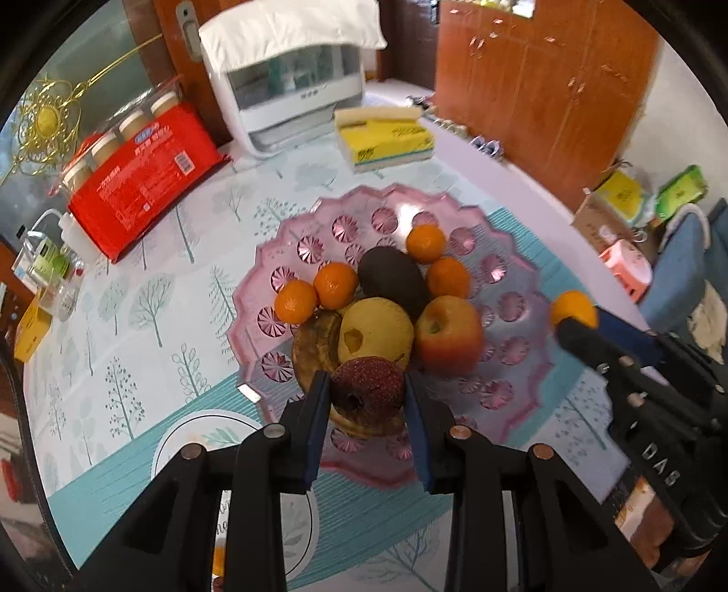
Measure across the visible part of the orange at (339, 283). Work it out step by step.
Actual span ~ 4.0 cm
Opposite edges: (316, 292), (358, 277)
Span in pixels = sqrt((358 - 316)**2 + (292 - 277)**2) = 45 px
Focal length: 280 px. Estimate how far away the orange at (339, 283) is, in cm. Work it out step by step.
Depth = focal length * actual span / span in pixels = 280 * 4.0 / 45 = 24.9 cm
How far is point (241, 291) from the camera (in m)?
0.229
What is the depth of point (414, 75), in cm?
213.0
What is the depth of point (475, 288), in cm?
26.3
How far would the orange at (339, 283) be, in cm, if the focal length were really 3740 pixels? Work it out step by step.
Depth = focal length * actual span / span in pixels = 3740 * 4.0 / 45 = 332.4 cm
